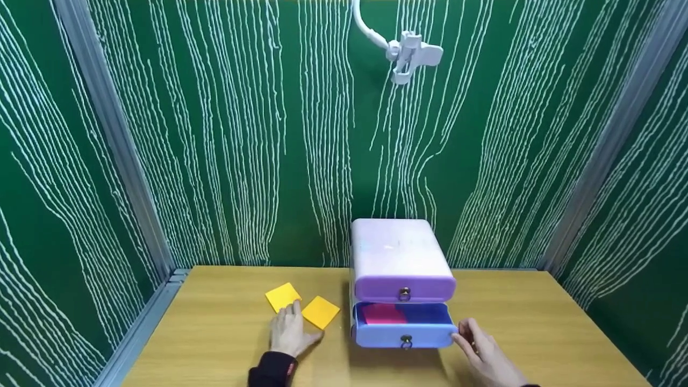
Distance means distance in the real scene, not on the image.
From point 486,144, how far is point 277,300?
26.48 inches

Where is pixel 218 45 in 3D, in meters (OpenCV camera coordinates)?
(-0.232, -0.309, 0.583)

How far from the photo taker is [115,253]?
697 mm

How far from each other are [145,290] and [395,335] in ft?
2.416

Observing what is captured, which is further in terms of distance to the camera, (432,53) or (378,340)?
(378,340)

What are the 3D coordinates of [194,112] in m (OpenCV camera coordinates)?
(-0.318, -0.192, 0.659)

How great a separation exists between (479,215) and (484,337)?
1.300 feet

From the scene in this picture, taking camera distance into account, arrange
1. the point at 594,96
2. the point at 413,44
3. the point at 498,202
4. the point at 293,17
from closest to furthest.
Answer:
the point at 413,44
the point at 293,17
the point at 594,96
the point at 498,202

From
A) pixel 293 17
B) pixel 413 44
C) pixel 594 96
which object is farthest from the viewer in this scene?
pixel 594 96

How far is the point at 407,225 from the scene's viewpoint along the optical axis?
0.678 metres

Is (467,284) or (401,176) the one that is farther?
(467,284)

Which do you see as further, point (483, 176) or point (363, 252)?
point (483, 176)

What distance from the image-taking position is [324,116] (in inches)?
25.79

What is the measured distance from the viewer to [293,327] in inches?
24.43

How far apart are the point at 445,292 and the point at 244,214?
0.547 metres

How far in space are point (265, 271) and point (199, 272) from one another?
200mm

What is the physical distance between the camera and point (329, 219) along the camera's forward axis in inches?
31.97

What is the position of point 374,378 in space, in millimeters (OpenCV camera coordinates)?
(92, 385, 598)

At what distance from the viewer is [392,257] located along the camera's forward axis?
589 mm

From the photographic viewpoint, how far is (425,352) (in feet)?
2.105

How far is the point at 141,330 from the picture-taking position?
2.362 feet

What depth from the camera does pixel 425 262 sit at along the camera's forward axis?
0.582m

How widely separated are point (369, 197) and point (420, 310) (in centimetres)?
30.5
